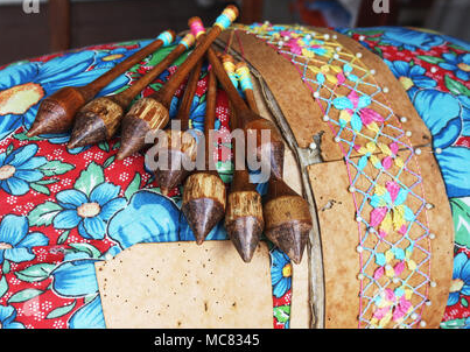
**If I'm looking through this camera, how far away is the spot at pixel (279, 296)?**
0.532 m

**How much further away from here is the spot at pixel (60, 70) than the spot at pixel (304, 276)?**
0.081 m

**Determine the distance from the wooden lace bobbin at pixel (240, 182) to the spot at pixel (279, 296).**
0.084 m

**What distance is the wooden lace bobbin at pixel (240, 182) from the camera at?**
0.507 m

**How far does the spot at pixel (304, 276) sit from the spot at pixel (60, 70)?**
0.241 m

**Find the depth of the spot at pixel (404, 213).**
0.546 m

